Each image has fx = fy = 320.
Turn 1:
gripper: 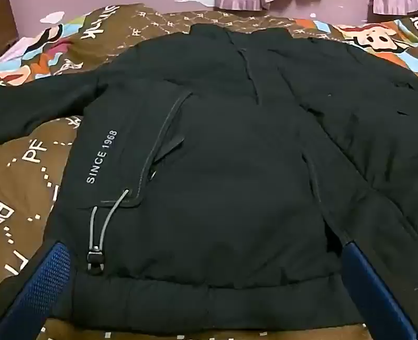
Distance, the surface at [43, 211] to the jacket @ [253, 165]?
18 centimetres
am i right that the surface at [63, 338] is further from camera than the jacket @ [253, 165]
no
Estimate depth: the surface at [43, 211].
24 centimetres
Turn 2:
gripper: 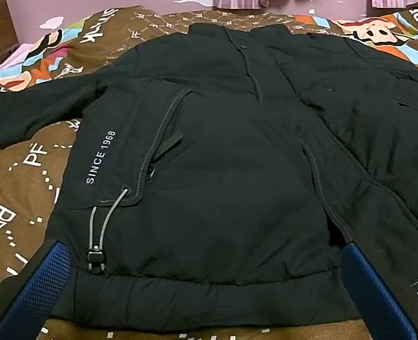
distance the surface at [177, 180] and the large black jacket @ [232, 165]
4 centimetres
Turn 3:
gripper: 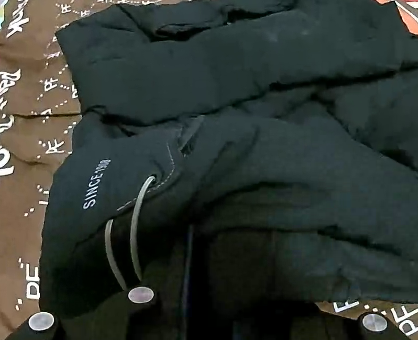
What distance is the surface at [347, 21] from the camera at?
41 centimetres
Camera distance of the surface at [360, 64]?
34 centimetres
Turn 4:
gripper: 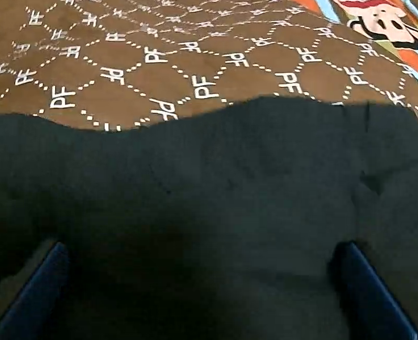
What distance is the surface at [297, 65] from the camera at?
39 centimetres
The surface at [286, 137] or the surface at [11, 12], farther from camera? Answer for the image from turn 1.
the surface at [11, 12]
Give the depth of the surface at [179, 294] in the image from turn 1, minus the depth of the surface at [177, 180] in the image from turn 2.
-4 centimetres
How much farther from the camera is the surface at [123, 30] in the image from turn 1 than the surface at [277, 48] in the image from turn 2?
33 centimetres
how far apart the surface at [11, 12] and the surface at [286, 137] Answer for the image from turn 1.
143 centimetres
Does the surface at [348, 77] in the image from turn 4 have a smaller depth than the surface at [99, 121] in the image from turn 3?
no
